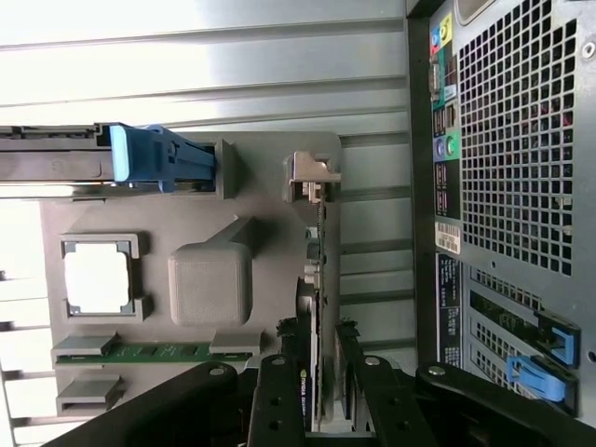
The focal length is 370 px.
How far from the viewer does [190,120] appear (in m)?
0.262

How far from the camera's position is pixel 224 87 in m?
0.260

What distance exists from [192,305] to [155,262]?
0.156 metres

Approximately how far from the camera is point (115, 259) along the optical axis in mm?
257

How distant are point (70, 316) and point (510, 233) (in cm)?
28.8

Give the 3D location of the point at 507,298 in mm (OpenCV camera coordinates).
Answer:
(122, 41, 210)

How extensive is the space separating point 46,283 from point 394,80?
298 mm

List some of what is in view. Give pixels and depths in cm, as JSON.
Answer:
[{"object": "single gpu", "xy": [315, 269], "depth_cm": 20.4}]

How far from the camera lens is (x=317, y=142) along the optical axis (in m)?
0.262

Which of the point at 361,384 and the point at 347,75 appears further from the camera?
the point at 347,75

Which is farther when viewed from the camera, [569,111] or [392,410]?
[569,111]

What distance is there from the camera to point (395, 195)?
272mm

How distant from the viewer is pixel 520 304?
0.199 metres

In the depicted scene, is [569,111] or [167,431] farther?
[569,111]

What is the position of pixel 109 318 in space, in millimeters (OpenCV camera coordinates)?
(-137, 66, 265)

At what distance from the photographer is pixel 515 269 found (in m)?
0.169

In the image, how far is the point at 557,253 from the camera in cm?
14.1

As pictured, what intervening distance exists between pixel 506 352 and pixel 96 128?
239 mm
